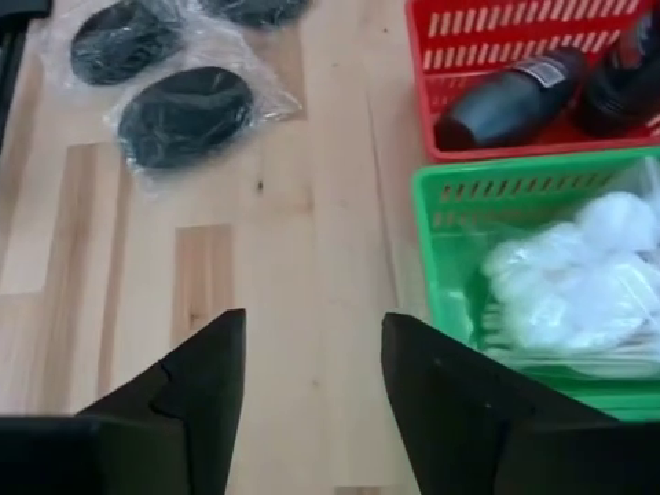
If the image is split into two equal columns numbered 0 and 1 from the left, which holds the dark bottle near (657, 59), column 1 or column 0?

Column 1.

Of right or left, which half of the picture lacks the dark bottle near (657, 59)?

Left.

